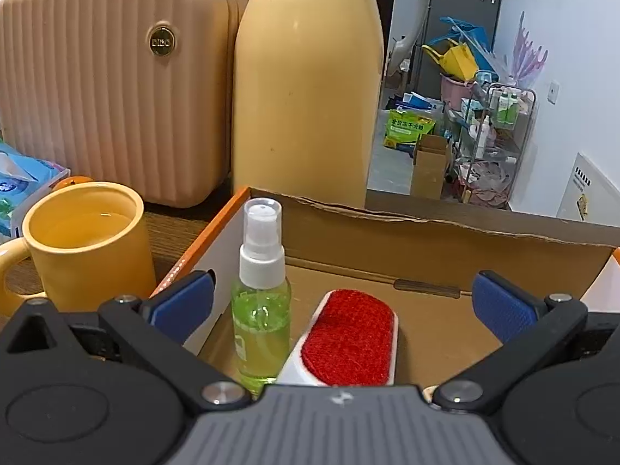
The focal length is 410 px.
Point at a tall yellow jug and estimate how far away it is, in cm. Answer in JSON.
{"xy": [310, 50], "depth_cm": 31.7}
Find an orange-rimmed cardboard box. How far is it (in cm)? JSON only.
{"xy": [419, 266], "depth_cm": 32.8}
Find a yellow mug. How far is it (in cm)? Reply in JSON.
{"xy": [83, 264], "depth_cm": 21.3}
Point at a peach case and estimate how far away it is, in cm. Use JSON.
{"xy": [86, 96], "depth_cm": 33.5}
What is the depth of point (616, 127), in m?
1.069
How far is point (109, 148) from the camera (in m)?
0.357
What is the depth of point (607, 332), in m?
0.077
